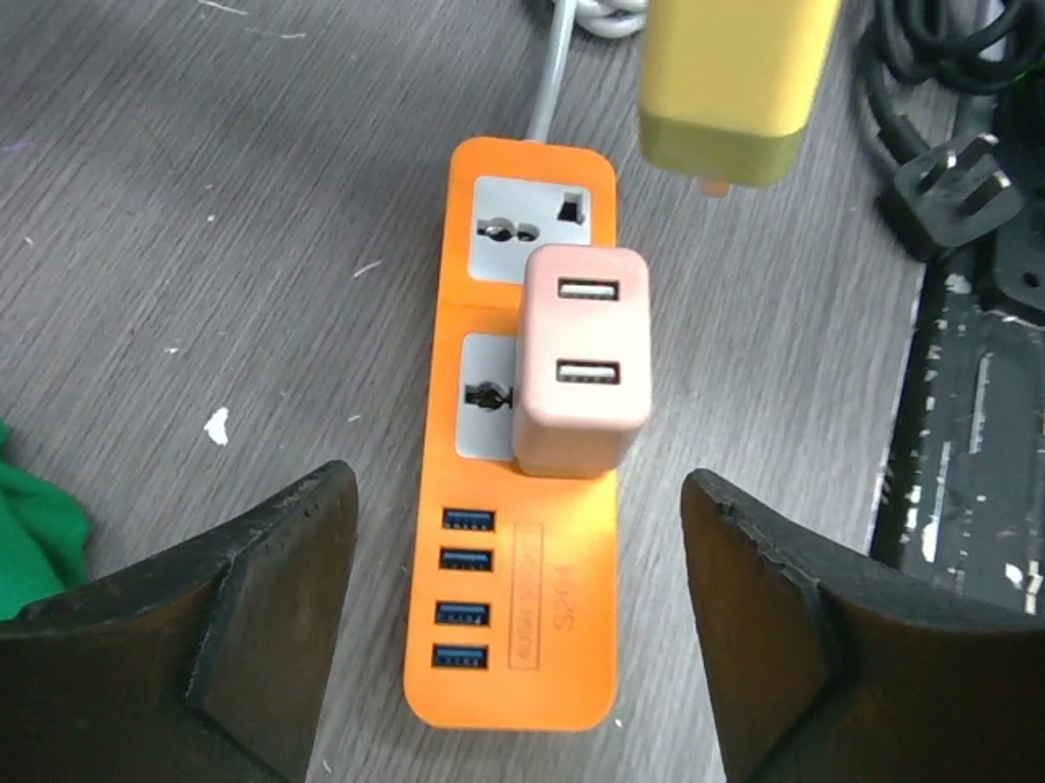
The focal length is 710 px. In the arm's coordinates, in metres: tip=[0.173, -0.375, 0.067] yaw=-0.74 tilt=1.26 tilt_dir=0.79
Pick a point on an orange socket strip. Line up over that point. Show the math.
Orange socket strip: pixel (511, 594)
Spot straight below the gripper: (505, 506)
Gap right in the image ≈ 0.002 m
Gap up in the image ≈ -0.020 m
Image right, in the arm's axes = (cos(yaw), sin(yaw)) = (cos(-0.74), sin(-0.74)) = (0.738, -0.674)
Image up, in the arm's axes = (-sin(yaw), cos(yaw)) = (0.674, 0.738)
Move = gap right · image right + gap up · image up = 0.002 · (0.738, -0.674) + (-0.020) · (0.674, 0.738) = (-0.012, -0.016) m
New position = tip + move = (0.173, -0.375) + (-0.012, -0.016) = (0.161, -0.391) m
Distance to move = √((-0.012)² + (-0.016)²) = 0.02000 m
Lined up to begin with (within 0.02 m)? 0.02000 ≥ 0.02, so no
